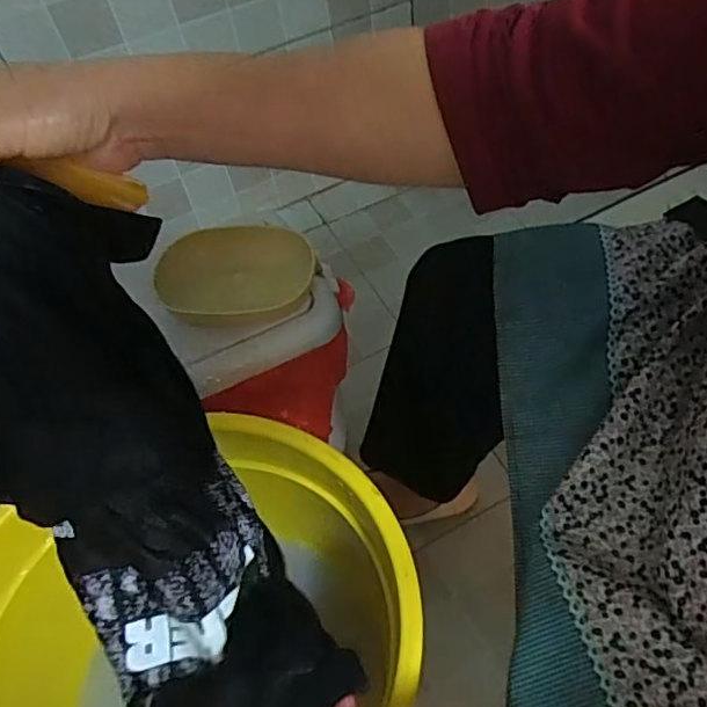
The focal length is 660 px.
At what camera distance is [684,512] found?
1.202 ft

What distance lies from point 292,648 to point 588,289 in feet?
1.07

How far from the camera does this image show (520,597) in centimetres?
40.2

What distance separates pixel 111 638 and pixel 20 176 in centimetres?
28.2

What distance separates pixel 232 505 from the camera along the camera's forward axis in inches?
19.18

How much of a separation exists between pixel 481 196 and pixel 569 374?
0.16 metres

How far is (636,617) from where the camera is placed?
0.36 meters

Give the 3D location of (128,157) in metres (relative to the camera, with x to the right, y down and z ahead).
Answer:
(-0.125, -0.110, 0.378)

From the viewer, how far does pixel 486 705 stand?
28.64 inches

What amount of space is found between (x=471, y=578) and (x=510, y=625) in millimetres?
68

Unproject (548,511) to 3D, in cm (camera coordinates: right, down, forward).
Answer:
(12.9, 10.4, 42.1)

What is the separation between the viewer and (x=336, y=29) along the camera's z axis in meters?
1.05

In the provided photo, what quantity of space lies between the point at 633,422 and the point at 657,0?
25.6 cm

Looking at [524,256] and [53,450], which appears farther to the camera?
[524,256]

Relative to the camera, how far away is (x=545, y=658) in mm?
374

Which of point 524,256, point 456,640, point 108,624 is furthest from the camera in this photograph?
point 456,640

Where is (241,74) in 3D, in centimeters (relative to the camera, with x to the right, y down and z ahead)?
(-5.7, -14.6, 34.8)

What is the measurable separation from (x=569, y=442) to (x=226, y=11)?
0.80 m

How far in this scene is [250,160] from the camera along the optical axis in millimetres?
380

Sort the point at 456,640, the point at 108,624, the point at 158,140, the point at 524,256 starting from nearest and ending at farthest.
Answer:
the point at 158,140
the point at 108,624
the point at 524,256
the point at 456,640

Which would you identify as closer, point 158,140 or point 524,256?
point 158,140

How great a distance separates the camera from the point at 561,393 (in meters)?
0.47

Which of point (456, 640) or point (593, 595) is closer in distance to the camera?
point (593, 595)
